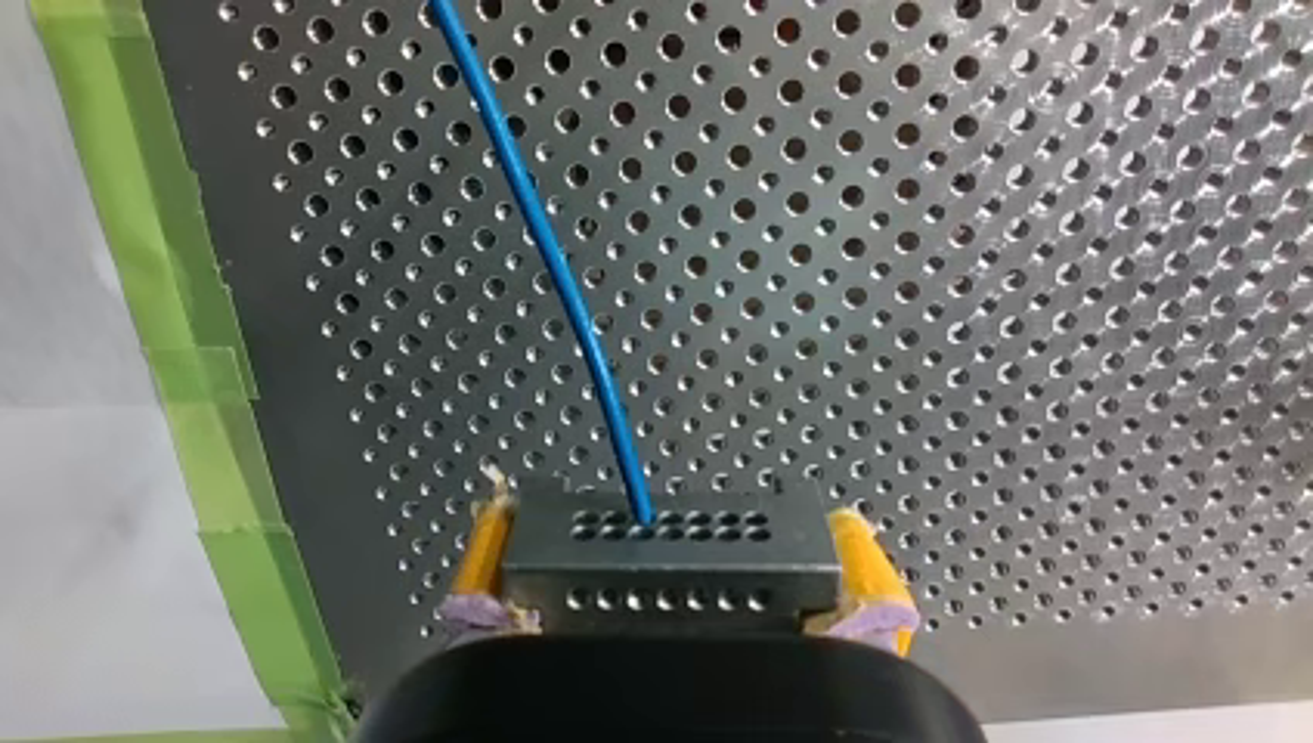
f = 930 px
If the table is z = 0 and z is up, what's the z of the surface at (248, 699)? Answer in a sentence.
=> It's 0.0cm up.
